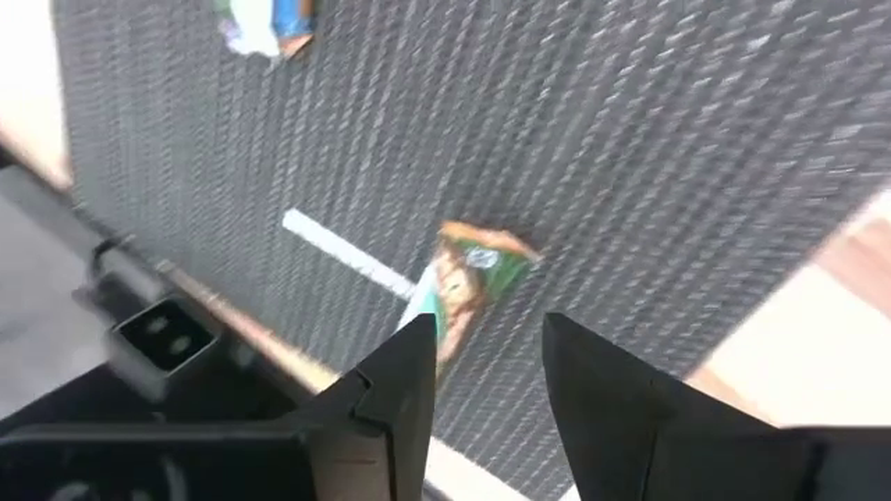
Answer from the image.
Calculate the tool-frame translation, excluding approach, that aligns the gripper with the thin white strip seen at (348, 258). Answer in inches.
Shift 2.4 in to the left and 1.1 in down.
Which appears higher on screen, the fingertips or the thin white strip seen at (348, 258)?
The thin white strip seen at (348, 258) is higher in the frame.
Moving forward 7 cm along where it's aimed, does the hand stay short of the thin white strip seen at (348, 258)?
Yes.
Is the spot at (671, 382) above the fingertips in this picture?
No.
